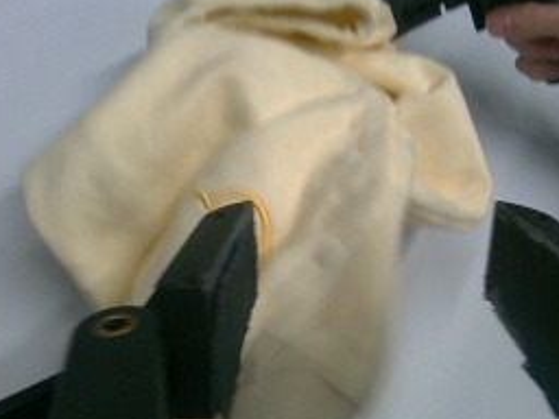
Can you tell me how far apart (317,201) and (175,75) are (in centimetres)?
7.3

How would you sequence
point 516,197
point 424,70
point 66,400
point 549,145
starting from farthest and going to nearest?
1. point 549,145
2. point 516,197
3. point 424,70
4. point 66,400

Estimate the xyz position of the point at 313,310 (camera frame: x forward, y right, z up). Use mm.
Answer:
(143, 11, -31)

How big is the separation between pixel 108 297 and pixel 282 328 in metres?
0.063

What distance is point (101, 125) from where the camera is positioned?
17.1 cm

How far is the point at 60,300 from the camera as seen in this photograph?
0.191m

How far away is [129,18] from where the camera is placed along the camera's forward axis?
309 millimetres

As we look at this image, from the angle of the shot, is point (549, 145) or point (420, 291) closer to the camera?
point (420, 291)

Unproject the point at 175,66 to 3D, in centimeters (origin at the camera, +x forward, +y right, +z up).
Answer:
(18.2, -3.8, 5.3)

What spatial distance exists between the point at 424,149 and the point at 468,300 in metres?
0.091

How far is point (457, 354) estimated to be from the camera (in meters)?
0.223

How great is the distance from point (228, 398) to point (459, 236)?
0.225 metres

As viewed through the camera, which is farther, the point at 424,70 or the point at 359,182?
the point at 424,70

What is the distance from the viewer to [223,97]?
174mm

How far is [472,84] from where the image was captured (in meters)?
0.388

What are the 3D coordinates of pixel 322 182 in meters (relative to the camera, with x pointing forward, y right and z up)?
(0.162, 0.015, 0.009)

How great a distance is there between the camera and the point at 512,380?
0.730 ft

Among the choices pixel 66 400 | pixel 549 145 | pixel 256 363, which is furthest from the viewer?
pixel 549 145

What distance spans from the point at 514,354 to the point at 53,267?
219 millimetres

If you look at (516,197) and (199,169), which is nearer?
(199,169)

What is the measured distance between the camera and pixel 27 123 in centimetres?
23.8

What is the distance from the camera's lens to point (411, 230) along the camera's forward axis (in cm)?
26.5

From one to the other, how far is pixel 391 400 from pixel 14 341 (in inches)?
5.83
